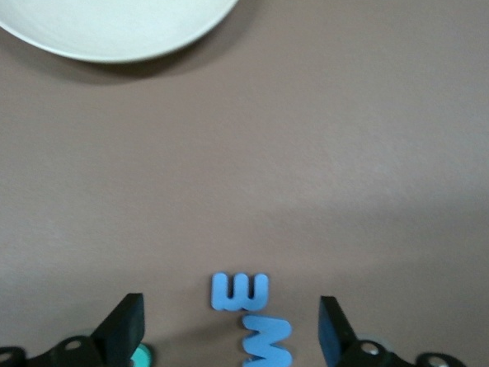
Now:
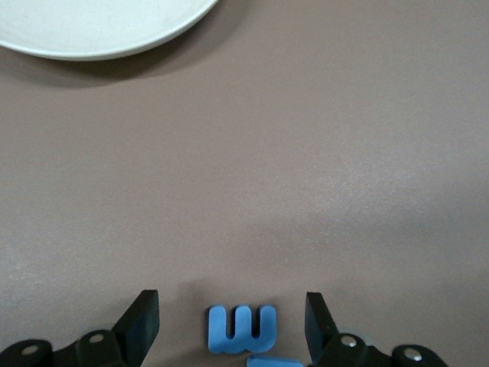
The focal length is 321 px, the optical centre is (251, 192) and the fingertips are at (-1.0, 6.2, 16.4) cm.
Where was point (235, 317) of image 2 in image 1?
[234, 282]
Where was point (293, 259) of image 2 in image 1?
[285, 237]
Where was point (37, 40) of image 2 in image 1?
[69, 42]
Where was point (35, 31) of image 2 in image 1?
[67, 34]
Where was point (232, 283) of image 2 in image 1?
[233, 255]
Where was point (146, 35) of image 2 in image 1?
[164, 42]
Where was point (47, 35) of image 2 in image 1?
[77, 37]
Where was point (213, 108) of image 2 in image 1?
[219, 106]
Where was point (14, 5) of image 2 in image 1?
[48, 9]
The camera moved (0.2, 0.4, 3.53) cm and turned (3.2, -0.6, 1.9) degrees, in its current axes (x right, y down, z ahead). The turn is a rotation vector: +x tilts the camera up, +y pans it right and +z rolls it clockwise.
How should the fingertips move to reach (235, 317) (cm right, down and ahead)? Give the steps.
Same point in image 1: (234, 282)
Lens distortion: small
Without the rotation = (234, 282) rotated by (-3.2, 0.6, -1.9) degrees = (240, 302)
Parallax in y = 302 - 317 = -15 px
Pixels from centre = 302 - 192 = 110 px
Depth = (focal length * move down - pixels from centre * move ahead) / parallax = (321 * 0.4 - 110 * 3.53) / (-15) = (128.4 - 388.3) / (-15) = -259.9 / (-15) = 17.3 cm
Right of the camera = (x - centre x) * depth / focal length = (235 - 251) * 17.3 / 321 = -0.9 cm
Down from the camera = (y - centre y) * depth / focal length = (317 - 192) * 17.3 / 321 = 6.7 cm
From the fingertips = (right, down, depth) - fingertips = (-0.9, 6.7, 17.3) - (-1.0, 6.2, 16.4) = (0.1, 0.5, 0.9) cm
Would the fingertips close on that exact spot? maybe
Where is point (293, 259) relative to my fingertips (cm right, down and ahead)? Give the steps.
Same point in image 1: (285, 237)
Lens distortion: small
Without the rotation = (285, 237) rotated by (-3.2, 0.6, -1.9) degrees = (291, 254)
Parallax in y = 254 - 259 = -5 px, too small to triangulate
Estimated depth ~ 18.9 cm
Right of the camera = (x - centre x) * depth / focal length = (293 - 251) * 18.9 / 321 = 2.5 cm
Down from the camera = (y - centre y) * depth / focal length = (259 - 192) * 18.9 / 321 = 3.9 cm
From the fingertips = (right, down, depth) - fingertips = (2.5, 3.9, 18.9) - (-1.0, 6.2, 16.4) = (3.5, -2.3, 2.5) cm
Would the fingertips close on that exact spot? no
